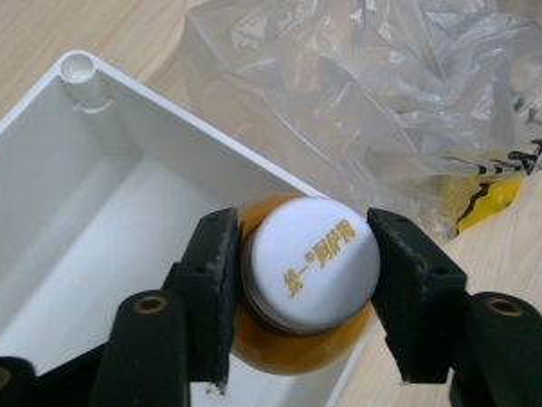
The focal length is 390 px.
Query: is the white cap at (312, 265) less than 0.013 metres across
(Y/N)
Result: N
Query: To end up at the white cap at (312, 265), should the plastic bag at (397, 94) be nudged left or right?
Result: left
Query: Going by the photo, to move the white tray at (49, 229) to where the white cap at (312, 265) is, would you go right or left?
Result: right
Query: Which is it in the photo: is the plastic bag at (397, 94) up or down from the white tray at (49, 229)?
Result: up
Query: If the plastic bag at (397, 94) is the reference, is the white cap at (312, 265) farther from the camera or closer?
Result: closer
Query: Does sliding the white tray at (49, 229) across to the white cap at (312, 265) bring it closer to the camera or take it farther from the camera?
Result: closer
